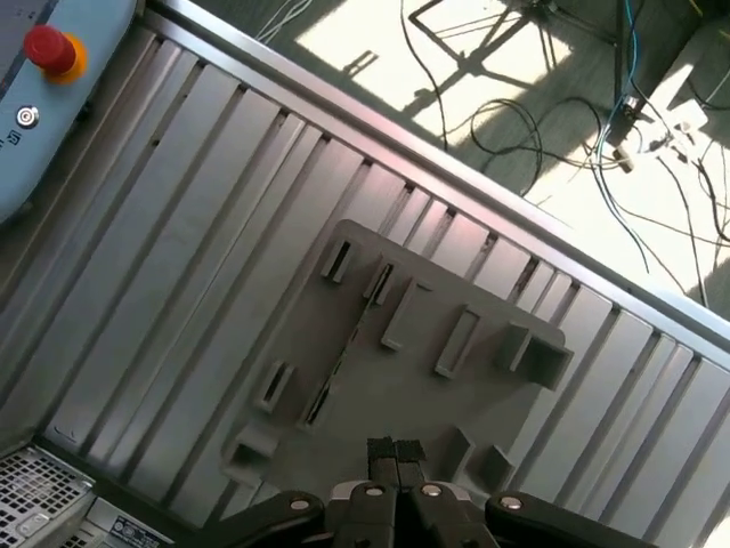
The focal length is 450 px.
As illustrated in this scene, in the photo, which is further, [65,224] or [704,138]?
[704,138]

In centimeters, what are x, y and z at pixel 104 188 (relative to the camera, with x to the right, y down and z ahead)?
(-20.9, -7.4, 36.2)

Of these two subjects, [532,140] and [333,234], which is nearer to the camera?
[333,234]

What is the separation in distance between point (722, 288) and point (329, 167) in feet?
4.328

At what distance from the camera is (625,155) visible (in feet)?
3.947

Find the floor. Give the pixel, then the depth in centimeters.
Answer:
(549,104), 121.0 centimeters

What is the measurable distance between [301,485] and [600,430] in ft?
0.815

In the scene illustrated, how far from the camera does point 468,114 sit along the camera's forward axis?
1210 mm

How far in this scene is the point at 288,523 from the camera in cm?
10.0

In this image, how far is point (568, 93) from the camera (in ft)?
3.967

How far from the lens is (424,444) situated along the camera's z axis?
0.359m

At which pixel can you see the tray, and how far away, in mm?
(457, 399), 359 mm

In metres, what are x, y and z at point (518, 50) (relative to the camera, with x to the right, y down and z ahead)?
(0.419, -0.619, 1.208)

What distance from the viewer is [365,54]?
1.206 m

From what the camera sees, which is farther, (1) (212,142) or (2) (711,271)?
(2) (711,271)

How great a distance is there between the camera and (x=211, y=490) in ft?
1.188

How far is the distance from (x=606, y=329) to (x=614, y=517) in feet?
0.508

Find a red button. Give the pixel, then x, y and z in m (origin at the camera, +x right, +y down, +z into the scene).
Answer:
(48, 48), at (-0.214, -0.158, 0.304)

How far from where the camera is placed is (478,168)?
1.210 meters

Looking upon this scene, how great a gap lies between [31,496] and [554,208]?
1.220 metres
